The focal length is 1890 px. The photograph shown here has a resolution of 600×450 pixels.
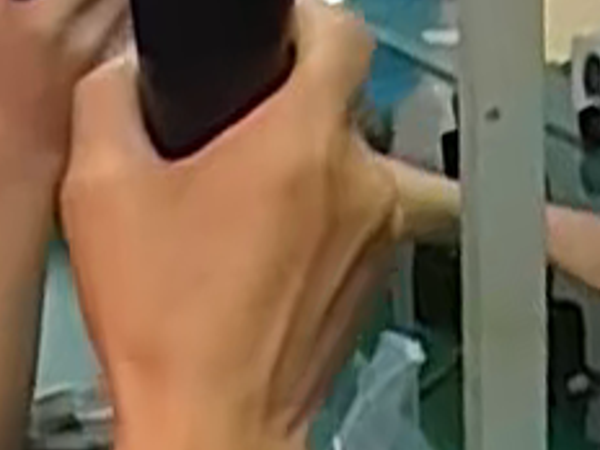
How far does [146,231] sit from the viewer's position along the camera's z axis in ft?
1.56

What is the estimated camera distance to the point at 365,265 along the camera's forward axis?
19.35 inches

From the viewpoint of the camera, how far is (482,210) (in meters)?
1.04

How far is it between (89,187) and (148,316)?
0.04 meters

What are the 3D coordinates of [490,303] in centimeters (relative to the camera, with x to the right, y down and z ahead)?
(10.6, 4.4, 105.3)

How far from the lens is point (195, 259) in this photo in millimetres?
463

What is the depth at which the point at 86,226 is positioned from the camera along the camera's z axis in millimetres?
485

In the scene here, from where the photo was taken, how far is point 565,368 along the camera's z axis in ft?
4.87

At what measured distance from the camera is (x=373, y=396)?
106.7cm

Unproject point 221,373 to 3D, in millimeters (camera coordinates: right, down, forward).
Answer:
(-19, 36, 463)

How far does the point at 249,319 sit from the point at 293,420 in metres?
0.03

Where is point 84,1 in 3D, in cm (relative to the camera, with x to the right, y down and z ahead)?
(-12.0, -12.5, 108.9)

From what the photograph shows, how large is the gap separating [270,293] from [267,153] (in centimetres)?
3.6

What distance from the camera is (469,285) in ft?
3.43

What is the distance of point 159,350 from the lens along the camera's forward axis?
18.41 inches

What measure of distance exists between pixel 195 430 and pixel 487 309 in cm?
60.1

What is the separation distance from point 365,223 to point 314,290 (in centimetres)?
2.6

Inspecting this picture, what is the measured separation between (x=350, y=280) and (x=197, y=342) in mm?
41
